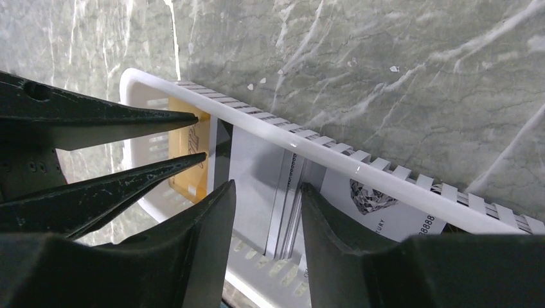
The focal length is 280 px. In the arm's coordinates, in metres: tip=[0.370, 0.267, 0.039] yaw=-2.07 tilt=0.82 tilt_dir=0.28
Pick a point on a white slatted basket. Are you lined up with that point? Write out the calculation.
White slatted basket: pixel (321, 156)
Spot straight below the gripper: (278, 181)
Error right in the picture: about 0.038 m
Error up in the picture: about 0.030 m
Picture right, in the arm's axes = (cos(yaw), sin(yaw)) = (cos(-2.07), sin(-2.07)) = (-0.479, -0.878)
Picture up, in the arm's axes = (-sin(yaw), cos(yaw)) = (0.878, -0.479)
Move = error right * picture right + error up * picture up = 0.038 * (-0.479, -0.878) + 0.030 * (0.878, -0.479) = (0.008, -0.048) m
Goal = tip + move = (0.370, 0.267) + (0.008, -0.048) = (0.378, 0.219) m
Length of the move = sqrt(0.008^2 + (-0.048)^2) = 0.049 m
Lined up (within 0.02 m)? 0.049 >= 0.02, so no
